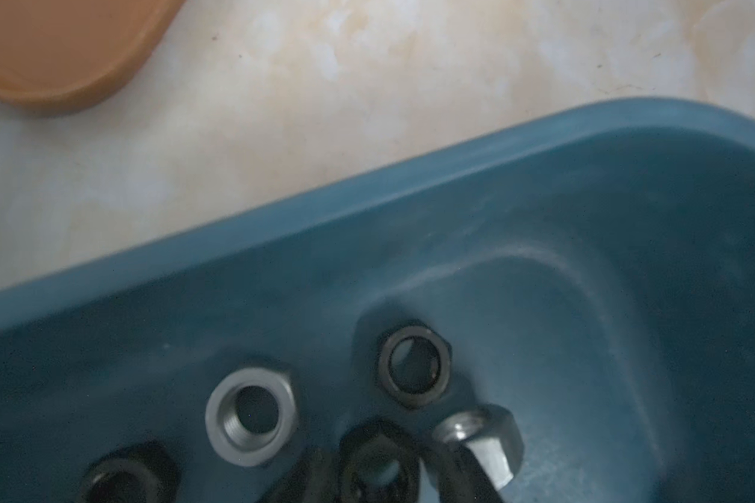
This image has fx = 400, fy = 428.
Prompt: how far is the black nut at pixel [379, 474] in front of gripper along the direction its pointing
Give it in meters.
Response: 0.005 m from the fingertips.

